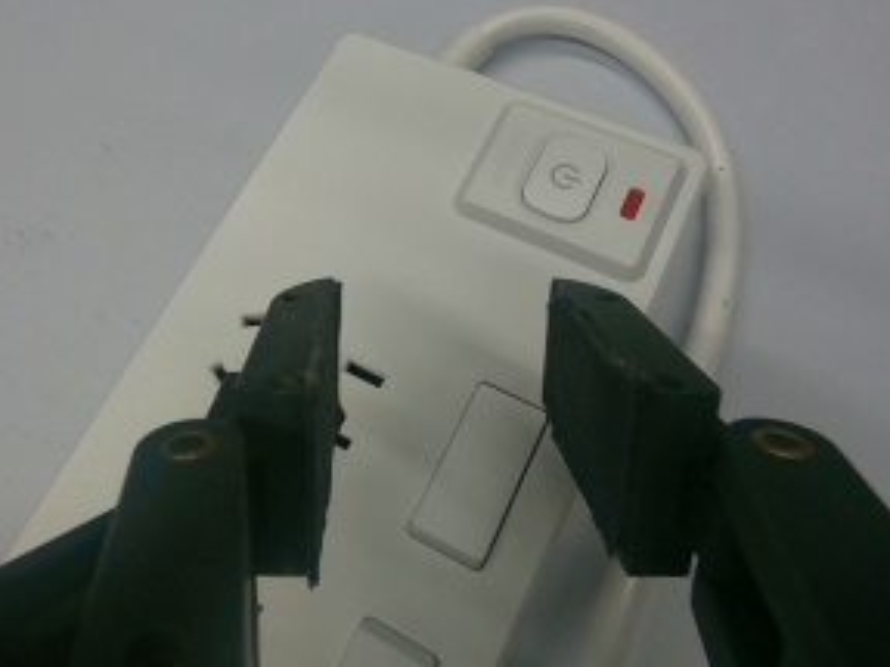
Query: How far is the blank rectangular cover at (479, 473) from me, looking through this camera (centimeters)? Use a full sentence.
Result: The blank rectangular cover at (479, 473) has a depth from the camera of 11.5 centimeters.
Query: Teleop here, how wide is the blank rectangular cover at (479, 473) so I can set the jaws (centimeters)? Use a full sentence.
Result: The real width of the blank rectangular cover at (479, 473) is roughly 1.4 centimeters.
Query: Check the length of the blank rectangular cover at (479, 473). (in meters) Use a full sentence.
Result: End to end, the blank rectangular cover at (479, 473) spans about 0.029 meters.
